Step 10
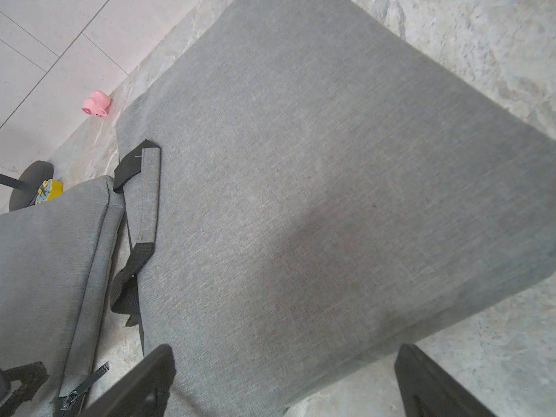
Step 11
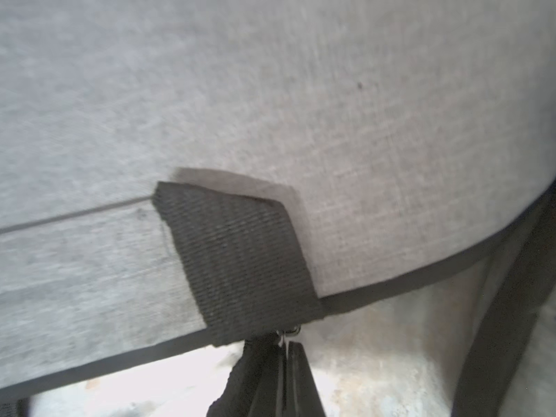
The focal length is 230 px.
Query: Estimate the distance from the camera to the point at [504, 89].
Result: About 7.7 cm
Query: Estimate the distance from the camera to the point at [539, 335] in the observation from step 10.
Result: About 11.5 cm
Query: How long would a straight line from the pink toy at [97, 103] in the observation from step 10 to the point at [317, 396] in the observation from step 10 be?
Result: About 54.8 cm
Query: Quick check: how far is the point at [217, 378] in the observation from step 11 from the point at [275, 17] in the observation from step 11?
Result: About 14.3 cm
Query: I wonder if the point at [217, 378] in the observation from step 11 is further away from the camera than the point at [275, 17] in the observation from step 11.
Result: Yes
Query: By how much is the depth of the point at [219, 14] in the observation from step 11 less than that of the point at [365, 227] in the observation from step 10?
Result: 7.2 cm
